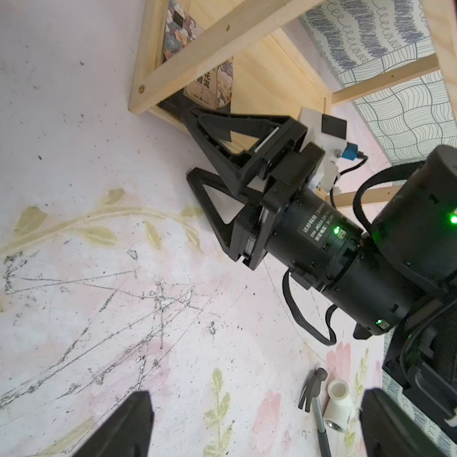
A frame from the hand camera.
1. What's the left-right separation from the fingertips to the white fitting at (337, 401)? I need it in inches. A rough figure will do.
5 inches right.
2. Range to the white fitting at (337, 401)? I need it in inches. A rough figure will do.
~18 inches.
